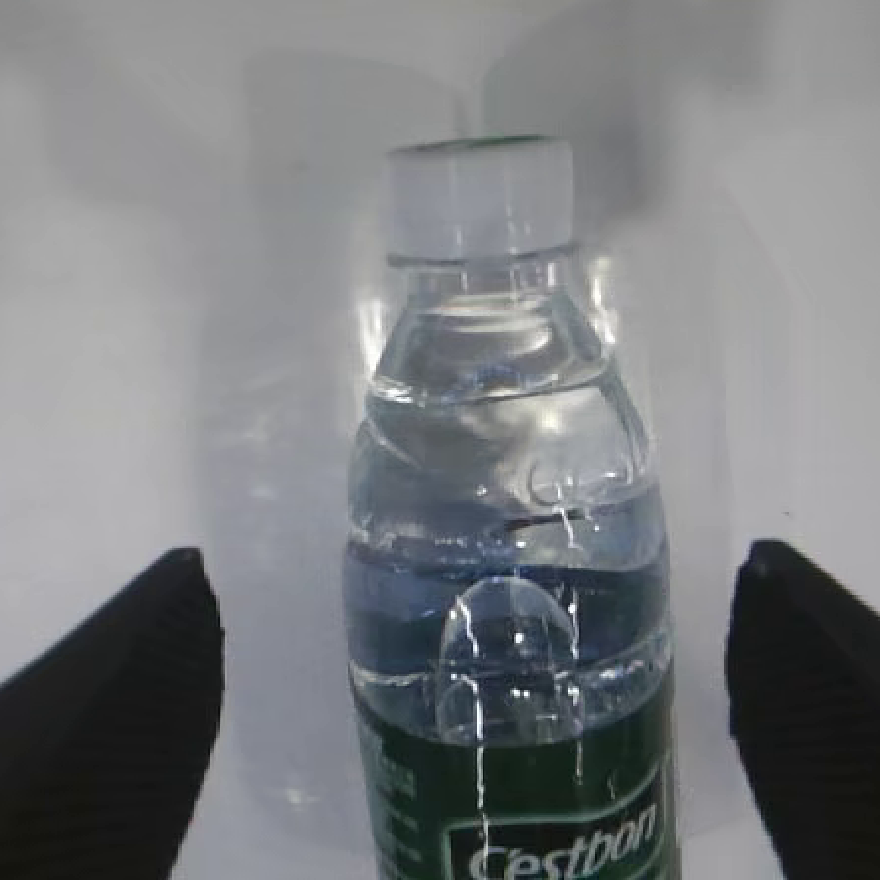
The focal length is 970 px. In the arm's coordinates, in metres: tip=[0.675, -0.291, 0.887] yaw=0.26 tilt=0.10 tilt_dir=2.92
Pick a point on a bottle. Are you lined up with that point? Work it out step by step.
Bottle: at (513, 584)
Where the gripper would land: (482, 450)
Offset right in the picture ≈ 0.005 m
Offset up in the picture ≈ -0.021 m
Picture right, in the arm's axes = (cos(yaw), sin(yaw)) = (cos(0.26), sin(0.26)) = (0.966, 0.257)
Picture up, in the arm's axes = (-sin(yaw), cos(yaw)) = (-0.257, 0.966)
Move = offset right × picture right + offset up × picture up = 0.005 × (0.966, 0.257) + (-0.021) × (-0.257, 0.966) = (0.010, -0.019) m
New position = tip + move = (0.675, -0.291) + (0.010, -0.019) = (0.685, -0.310) m
Length of the move = √(0.010² + (-0.019)²) = 0.021 m
Lined up (within 0.02 m)? 0.021 ≥ 0.02, so no
